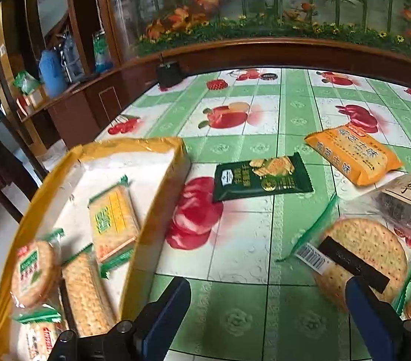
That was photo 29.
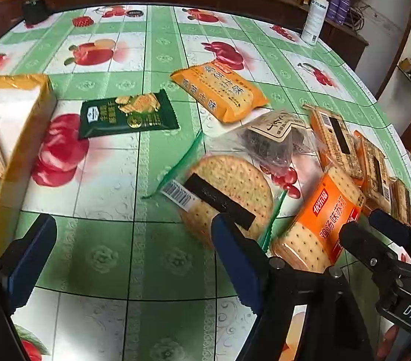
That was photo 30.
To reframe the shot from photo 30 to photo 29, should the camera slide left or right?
left
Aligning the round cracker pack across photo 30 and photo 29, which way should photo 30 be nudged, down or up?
down
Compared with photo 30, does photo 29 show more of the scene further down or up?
up
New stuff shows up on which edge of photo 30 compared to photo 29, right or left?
right
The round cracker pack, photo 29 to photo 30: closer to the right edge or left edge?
left edge
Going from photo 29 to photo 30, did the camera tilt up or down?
down
